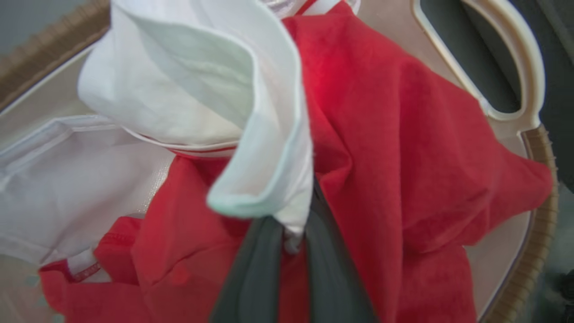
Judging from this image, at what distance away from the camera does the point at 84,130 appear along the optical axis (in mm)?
110

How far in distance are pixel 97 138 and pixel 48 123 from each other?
0.023 meters

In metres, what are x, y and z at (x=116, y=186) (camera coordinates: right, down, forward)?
(-0.110, 0.022, 0.137)

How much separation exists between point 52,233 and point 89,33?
0.108m

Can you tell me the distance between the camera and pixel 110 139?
12.3 cm

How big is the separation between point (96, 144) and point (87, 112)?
19mm

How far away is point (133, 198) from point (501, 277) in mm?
235

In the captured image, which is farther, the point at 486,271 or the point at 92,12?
the point at 486,271

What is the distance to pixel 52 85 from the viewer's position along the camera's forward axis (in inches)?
3.54

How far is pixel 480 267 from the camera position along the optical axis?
129 mm

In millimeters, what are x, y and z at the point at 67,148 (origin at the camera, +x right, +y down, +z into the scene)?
(-113, -2, 107)

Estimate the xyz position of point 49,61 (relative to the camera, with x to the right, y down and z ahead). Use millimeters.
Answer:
(-101, -39, 86)

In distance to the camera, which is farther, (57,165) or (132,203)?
(132,203)

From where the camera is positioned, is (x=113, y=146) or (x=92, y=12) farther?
(x=113, y=146)

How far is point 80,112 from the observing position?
0.105m

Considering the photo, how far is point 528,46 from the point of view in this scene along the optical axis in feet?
0.345

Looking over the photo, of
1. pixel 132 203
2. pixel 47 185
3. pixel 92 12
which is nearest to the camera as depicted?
pixel 92 12

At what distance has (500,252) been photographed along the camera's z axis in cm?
12.8

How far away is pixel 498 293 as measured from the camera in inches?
4.54

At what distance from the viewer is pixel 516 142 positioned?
0.440ft

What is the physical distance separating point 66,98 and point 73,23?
3.6 centimetres

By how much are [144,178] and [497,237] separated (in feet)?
0.774

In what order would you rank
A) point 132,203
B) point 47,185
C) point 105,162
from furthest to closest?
1. point 132,203
2. point 105,162
3. point 47,185
